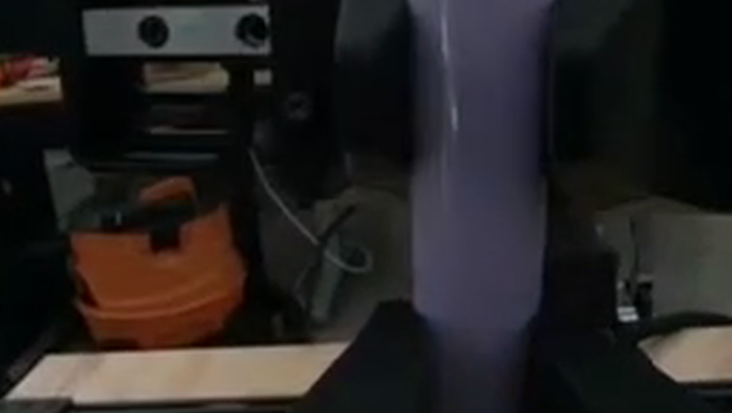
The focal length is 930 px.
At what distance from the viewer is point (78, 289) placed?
8.404 feet

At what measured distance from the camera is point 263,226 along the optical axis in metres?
2.844

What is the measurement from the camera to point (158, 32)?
0.590 ft

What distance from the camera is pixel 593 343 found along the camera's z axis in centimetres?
9.2

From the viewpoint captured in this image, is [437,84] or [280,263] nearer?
[437,84]

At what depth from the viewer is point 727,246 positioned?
3.065m

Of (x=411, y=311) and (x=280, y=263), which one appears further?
(x=280, y=263)

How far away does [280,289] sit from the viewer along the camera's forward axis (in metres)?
2.748

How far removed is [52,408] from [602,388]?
601 millimetres

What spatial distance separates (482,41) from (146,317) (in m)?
2.458

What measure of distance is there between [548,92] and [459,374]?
0.101ft

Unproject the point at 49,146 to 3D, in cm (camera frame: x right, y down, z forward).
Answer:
(-98.7, -18.8, 293.6)

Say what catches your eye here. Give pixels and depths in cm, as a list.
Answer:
- pale lilac handle (485, 15): 8.9 cm

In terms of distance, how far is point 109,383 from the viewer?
67.6 cm

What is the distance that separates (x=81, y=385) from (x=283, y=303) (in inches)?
80.19

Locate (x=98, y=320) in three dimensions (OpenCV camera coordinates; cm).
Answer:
(-70.9, 30.3, 249.4)

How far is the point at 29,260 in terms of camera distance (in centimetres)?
275.6
